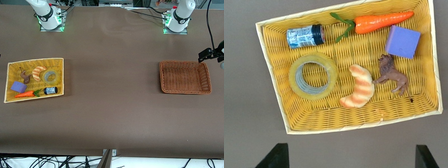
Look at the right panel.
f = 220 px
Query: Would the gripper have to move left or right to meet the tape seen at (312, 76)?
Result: Left, I think.
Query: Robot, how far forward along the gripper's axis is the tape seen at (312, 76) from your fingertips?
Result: About 0.390 m along the axis.
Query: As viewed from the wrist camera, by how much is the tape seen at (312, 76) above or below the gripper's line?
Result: It's 0.002 m up.
